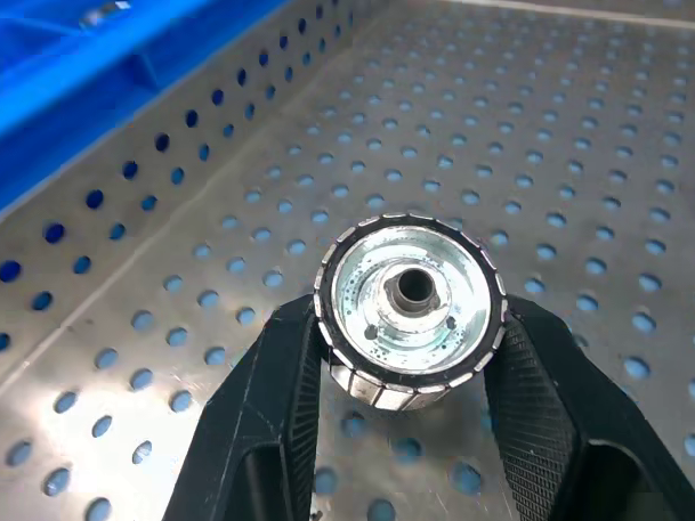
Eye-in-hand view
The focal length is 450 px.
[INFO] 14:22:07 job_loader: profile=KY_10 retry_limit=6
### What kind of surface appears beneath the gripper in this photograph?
The surface is a grey metal sheet perforated with many round holes.

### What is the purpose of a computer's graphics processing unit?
A graphics processing unit performs many calculations in parallel, chiefly to render images and video.

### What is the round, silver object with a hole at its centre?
It appears to be a cylindrical metal part with a dark ring around its rim.

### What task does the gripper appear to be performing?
The gripper appears to be grasping a single part and holding it above the surface below.

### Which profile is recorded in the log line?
KY_10

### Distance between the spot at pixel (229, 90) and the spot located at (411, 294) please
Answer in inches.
5.0 inches

